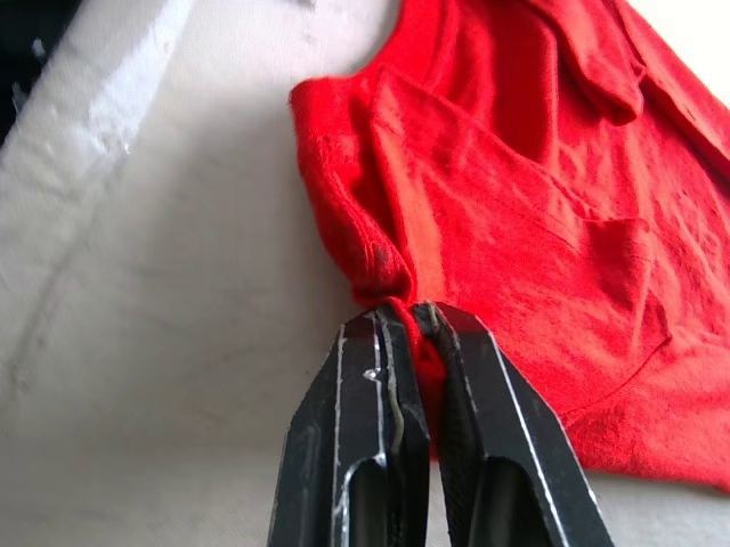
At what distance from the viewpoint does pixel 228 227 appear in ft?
0.35

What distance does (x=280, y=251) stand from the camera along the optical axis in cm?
10.7

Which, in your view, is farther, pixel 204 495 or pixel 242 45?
pixel 242 45

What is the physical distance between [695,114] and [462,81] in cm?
15.5

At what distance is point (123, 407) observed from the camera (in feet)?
0.28

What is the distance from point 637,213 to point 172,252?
0.18m

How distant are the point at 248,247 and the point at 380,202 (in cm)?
3.5

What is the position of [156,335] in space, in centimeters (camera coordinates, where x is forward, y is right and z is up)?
(9.3, -4.4, -1.3)

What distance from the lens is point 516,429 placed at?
0.200 ft

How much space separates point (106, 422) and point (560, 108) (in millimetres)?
190

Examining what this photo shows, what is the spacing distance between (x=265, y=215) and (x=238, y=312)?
25 mm

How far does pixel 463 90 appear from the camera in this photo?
6.13 inches

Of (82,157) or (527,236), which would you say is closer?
(82,157)

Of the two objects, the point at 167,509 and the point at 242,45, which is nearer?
the point at 167,509

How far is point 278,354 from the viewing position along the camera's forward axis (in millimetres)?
101

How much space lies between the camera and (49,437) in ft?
0.26

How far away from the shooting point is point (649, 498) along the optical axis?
14.3 cm

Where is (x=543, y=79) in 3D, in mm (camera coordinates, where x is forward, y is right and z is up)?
(168, 68, 73)

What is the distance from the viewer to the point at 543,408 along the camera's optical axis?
65 mm

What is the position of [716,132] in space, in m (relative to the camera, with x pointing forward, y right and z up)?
(0.234, 0.187, 0.074)

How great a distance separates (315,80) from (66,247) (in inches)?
2.98
